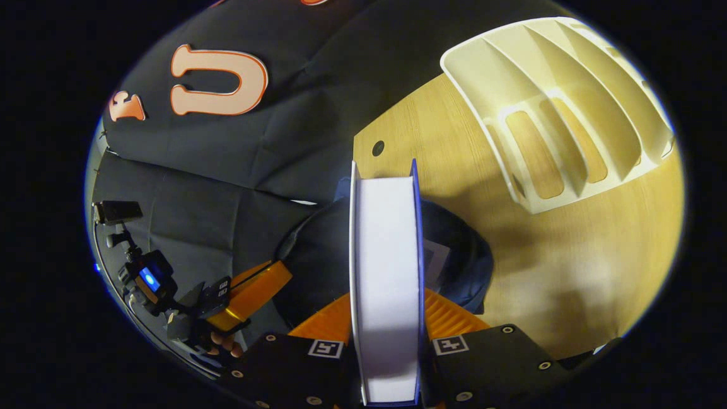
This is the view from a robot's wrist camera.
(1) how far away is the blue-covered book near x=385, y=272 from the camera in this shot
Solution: 10.2 cm
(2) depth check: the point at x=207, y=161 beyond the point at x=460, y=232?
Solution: yes
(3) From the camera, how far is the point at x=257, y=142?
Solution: 62.1 cm
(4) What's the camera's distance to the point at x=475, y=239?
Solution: 29.0 cm
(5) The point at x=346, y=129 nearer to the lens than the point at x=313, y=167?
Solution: yes
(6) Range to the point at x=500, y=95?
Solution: 24.5 cm
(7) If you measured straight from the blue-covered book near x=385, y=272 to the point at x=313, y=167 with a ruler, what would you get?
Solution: 75.7 cm
